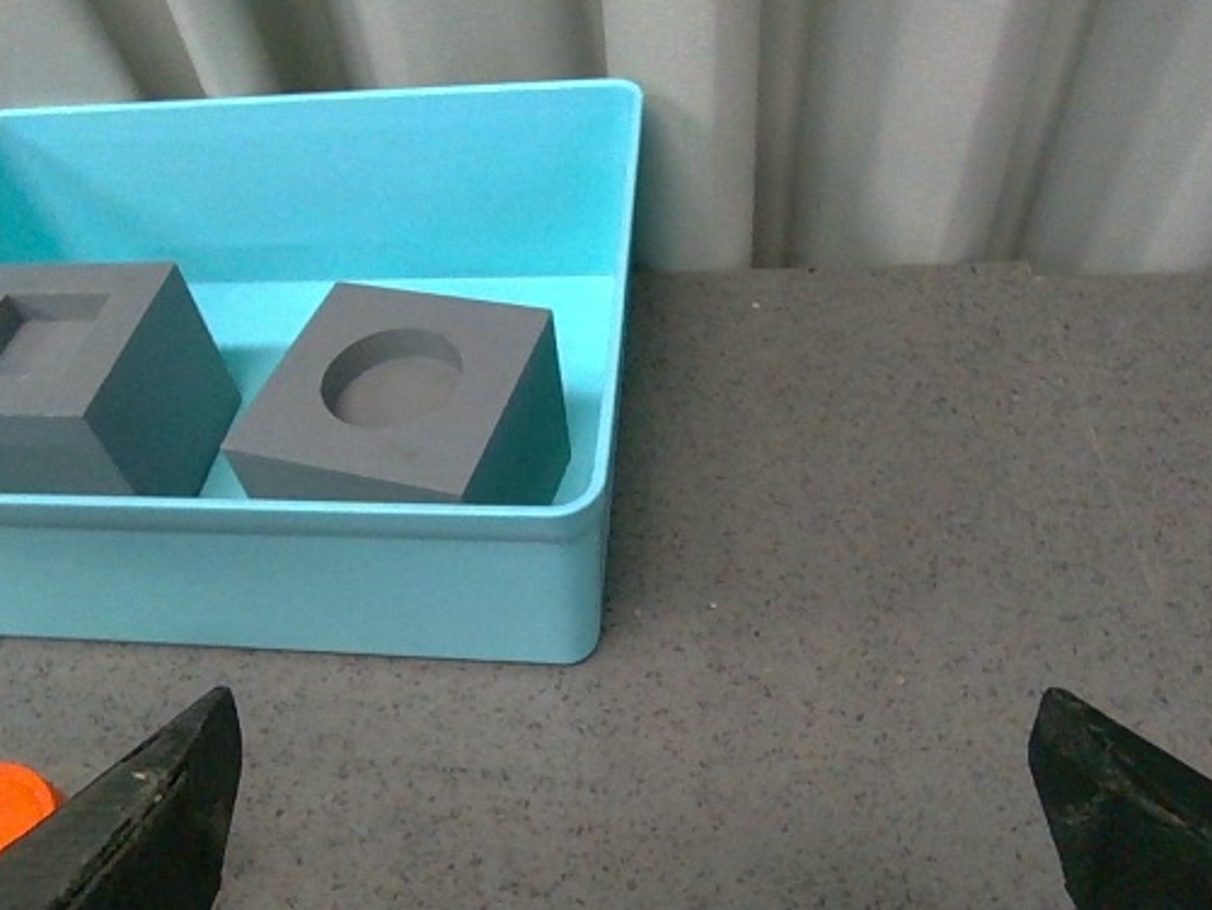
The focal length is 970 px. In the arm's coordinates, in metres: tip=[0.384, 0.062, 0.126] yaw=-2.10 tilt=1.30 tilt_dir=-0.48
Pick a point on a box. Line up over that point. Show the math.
Box: pixel (492, 194)
Spot straight below the gripper: below the picture
Offset right in the picture ≈ -0.052 m
Offset up in the picture ≈ 0.364 m
Picture right, in the arm's axes = (cos(yaw), sin(yaw)) = (cos(-2.10), sin(-2.10)) = (-0.505, -0.863)
Picture up, in the arm's axes = (-sin(yaw), cos(yaw)) = (0.863, -0.505)
Move = offset right × picture right + offset up × picture up = -0.052 × (-0.505, -0.863) + 0.364 × (0.863, -0.505) = (0.340, -0.139) m
New position = tip + move = (0.384, 0.062) + (0.340, -0.139) = (0.724, -0.077) m
Length of the move = √(0.340² + (-0.139)²) = 0.367 m
Lined up before the move (within 0.02 m)? 0.367 ≥ 0.02, so no
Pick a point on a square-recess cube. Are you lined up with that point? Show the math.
Square-recess cube: pixel (71, 378)
Spot straight below the gripper: below the picture
Offset right in the picture ≈ -0.197 m
Offset up in the picture ≈ 0.220 m
Picture right, in the arm's axes = (cos(yaw), sin(yaw)) = (cos(-2.10), sin(-2.10)) = (-0.505, -0.863)
Picture up, in the arm's axes = (-sin(yaw), cos(yaw)) = (0.863, -0.505)
Move = offset right × picture right + offset up × picture up = -0.197 × (-0.505, -0.863) + 0.220 × (0.863, -0.505) = (0.289, 0.059) m
New position = tip + move = (0.384, 0.062) + (0.289, 0.059) = (0.673, 0.121) m
Length of the move = √(0.289² + 0.059²) = 0.295 m
Lined up (within 0.02 m)? 0.295 ≥ 0.02, so no
